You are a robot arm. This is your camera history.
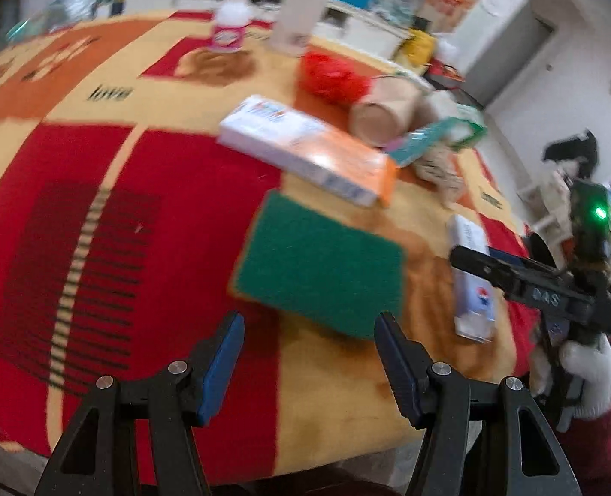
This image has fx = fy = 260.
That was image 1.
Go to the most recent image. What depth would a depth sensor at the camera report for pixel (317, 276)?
139 mm
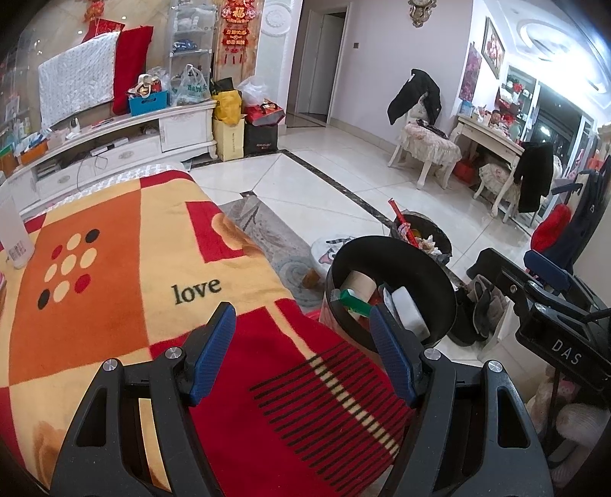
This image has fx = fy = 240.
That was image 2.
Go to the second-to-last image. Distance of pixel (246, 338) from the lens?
140 mm
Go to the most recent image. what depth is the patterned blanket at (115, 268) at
227 mm
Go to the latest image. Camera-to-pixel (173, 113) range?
1232 mm
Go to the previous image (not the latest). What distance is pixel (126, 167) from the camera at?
159 mm
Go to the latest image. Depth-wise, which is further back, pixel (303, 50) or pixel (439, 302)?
pixel (303, 50)
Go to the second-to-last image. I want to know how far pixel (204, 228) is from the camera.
161 mm
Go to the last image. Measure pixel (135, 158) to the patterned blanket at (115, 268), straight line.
1562 mm
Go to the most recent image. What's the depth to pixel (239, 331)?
207 mm
